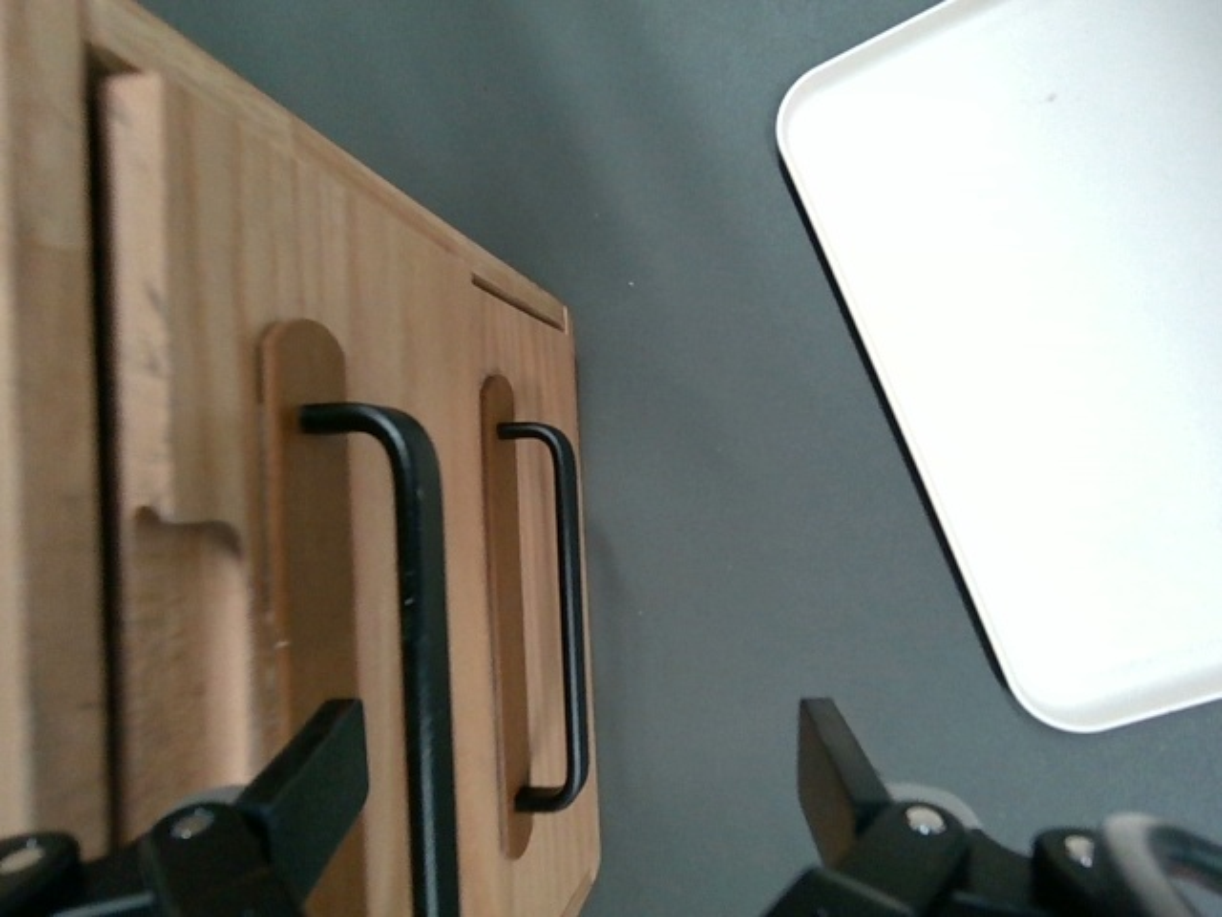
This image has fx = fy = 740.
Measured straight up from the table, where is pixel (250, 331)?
282 mm.
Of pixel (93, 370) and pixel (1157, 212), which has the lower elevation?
Pixel (1157, 212).
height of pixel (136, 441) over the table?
310 mm.
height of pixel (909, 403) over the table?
0 mm.
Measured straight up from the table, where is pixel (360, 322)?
236 mm.
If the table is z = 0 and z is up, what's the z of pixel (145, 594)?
309 mm.
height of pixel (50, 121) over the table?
318 mm.
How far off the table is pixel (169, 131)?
303 mm.
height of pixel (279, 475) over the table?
278 mm.
